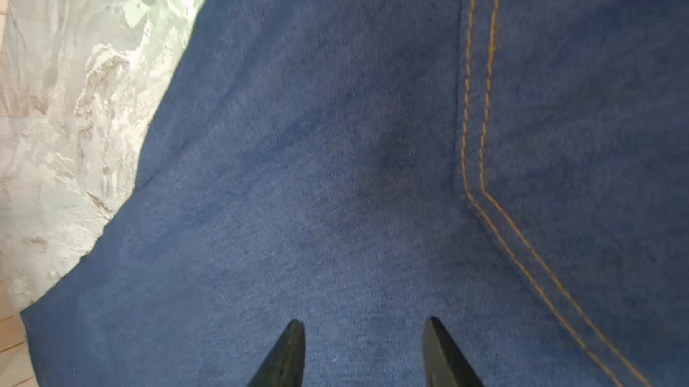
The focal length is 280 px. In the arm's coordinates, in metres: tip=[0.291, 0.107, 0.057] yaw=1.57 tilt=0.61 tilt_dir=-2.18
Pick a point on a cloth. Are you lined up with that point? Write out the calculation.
Cloth: at (468, 128)
Spot straight below the gripper: (404, 278)
Offset right in the picture ≈ 0.026 m
Offset up in the picture ≈ 0.064 m
Picture right, in the arm's axes = (cos(yaw), sin(yaw)) = (cos(1.57), sin(1.57)) = (0.001, 1.000)
Picture up, in the arm's axes = (-sin(yaw), cos(yaw)) = (-1.000, 0.001)
Move = offset right * picture right + offset up * picture up = 0.026 * (0.001, 1.000) + 0.064 * (-1.000, 0.001) = (-0.064, 0.026) m
Goal = tip + move = (0.291, 0.107) + (-0.064, 0.026) = (0.227, 0.133) m
Distance to move = sqrt((-0.064)^2 + 0.026^2) = 0.069 m
Lined up (within 0.02 m)? 0.069 >= 0.02, so no
